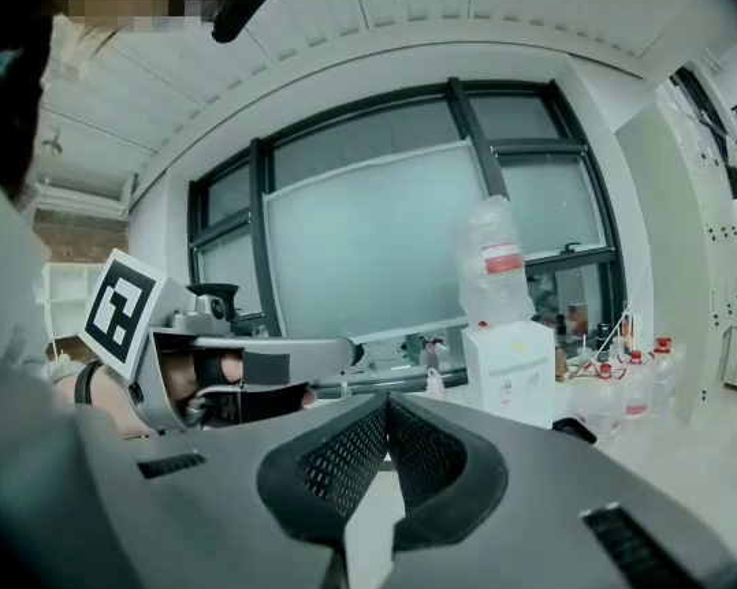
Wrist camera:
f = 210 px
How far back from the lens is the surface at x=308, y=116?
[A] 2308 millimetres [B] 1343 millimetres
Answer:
[B] 1343 millimetres
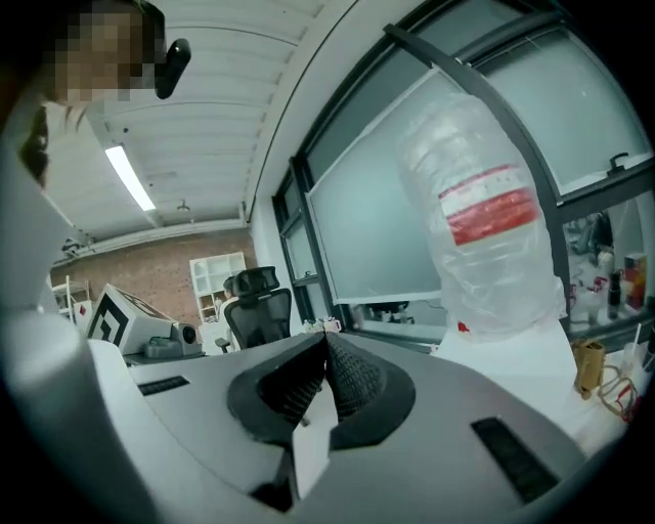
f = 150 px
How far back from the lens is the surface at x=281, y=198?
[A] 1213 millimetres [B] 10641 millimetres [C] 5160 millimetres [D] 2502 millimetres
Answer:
[D] 2502 millimetres
